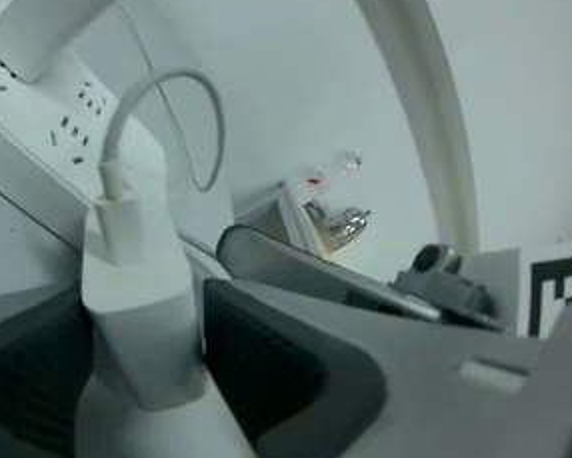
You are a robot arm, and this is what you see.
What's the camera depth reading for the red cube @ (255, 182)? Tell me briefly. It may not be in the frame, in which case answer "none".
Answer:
none
Find the depth of the strip @ (45, 101). Tell me briefly. It may not be in the frame, in which case answer "none".
Answer:
The depth is 0.090 meters.
Work out how far pixel (93, 249) is from the camera's viewpoint. Tell me briefly.
Answer:
Around 0.086 meters.
